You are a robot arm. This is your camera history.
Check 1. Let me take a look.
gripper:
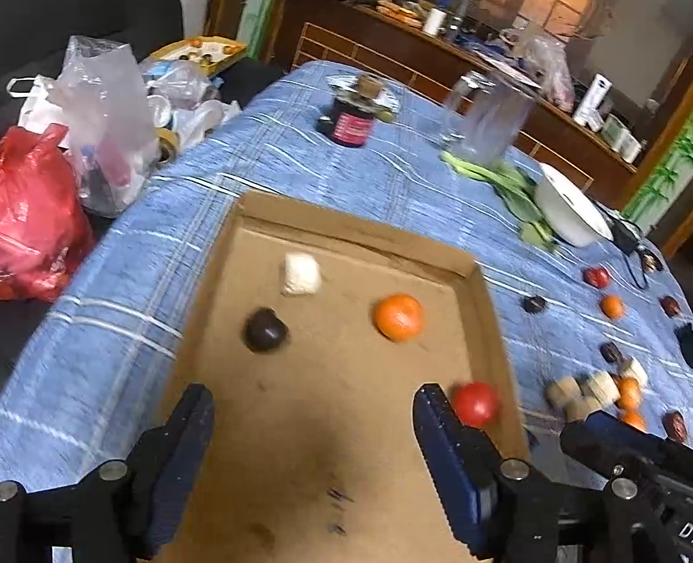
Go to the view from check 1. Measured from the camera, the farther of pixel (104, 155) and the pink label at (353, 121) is pixel (104, 155).
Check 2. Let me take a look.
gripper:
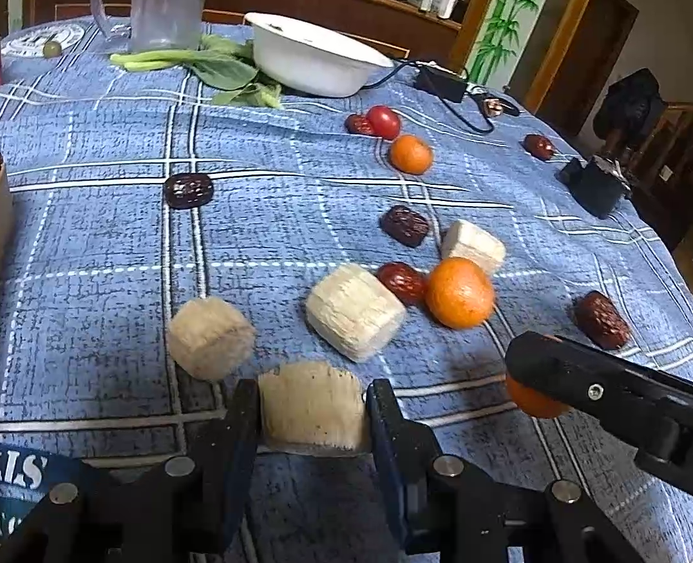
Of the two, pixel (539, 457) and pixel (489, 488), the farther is pixel (539, 457).
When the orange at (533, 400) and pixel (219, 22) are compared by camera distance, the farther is pixel (219, 22).
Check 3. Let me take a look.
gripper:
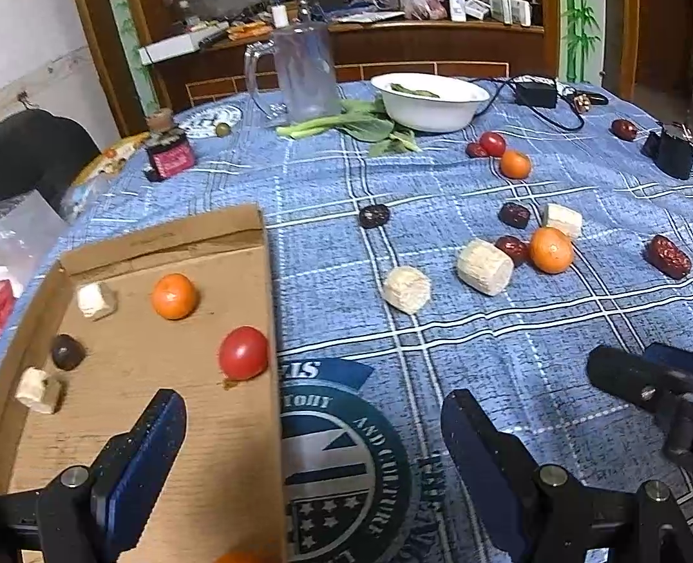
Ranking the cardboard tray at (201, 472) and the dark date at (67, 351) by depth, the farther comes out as the dark date.
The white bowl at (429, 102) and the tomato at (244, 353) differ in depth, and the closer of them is the tomato.
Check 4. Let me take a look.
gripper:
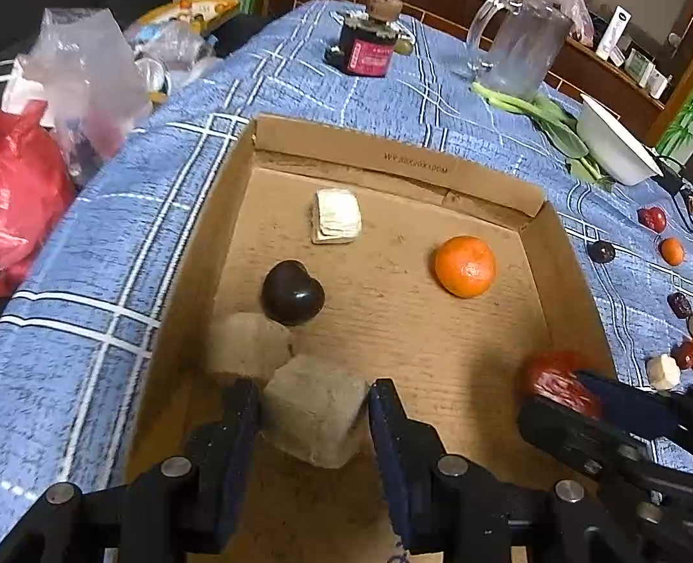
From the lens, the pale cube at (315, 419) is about 4.4 inches away.
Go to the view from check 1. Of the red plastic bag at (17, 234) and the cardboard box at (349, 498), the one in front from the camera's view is the cardboard box.
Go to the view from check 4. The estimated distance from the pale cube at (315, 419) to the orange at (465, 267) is 4.7 inches.
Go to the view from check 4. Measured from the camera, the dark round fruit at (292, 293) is 6.4 inches away.
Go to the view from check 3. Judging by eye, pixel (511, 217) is 12.3 inches from the camera.
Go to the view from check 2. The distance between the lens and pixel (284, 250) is 7.5 inches.
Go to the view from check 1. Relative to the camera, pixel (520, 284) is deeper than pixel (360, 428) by 6.6 inches.
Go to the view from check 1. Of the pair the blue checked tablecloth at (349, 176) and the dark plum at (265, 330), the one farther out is the blue checked tablecloth.
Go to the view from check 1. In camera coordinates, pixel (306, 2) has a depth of 39.1 inches.
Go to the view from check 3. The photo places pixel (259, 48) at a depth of 17.1 inches.
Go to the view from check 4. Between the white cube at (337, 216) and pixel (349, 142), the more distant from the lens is pixel (349, 142).
